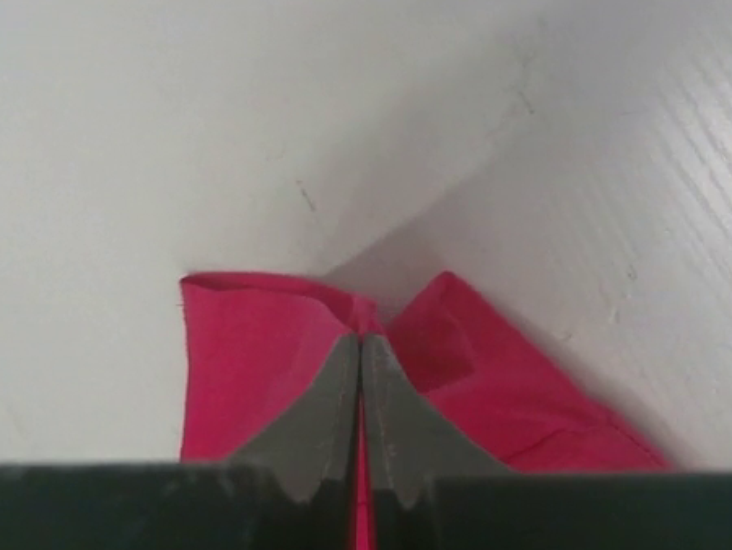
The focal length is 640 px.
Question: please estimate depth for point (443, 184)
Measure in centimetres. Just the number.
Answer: 21.9

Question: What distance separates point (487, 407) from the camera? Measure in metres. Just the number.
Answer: 0.227

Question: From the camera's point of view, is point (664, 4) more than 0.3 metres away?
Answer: no

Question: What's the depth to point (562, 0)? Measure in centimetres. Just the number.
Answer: 19.0

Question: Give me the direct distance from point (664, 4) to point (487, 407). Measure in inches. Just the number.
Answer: 5.5

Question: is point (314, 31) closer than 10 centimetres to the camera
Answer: no

